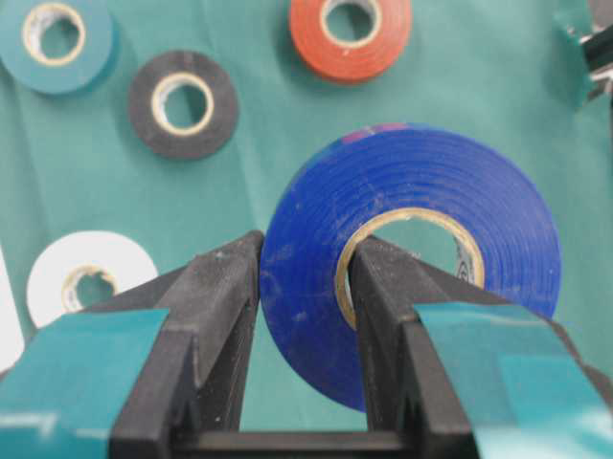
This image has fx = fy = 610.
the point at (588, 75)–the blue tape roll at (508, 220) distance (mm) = 304
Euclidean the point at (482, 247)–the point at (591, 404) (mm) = 76
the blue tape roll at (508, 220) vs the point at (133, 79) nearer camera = blue tape roll at (508, 220)
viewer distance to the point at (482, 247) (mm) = 144
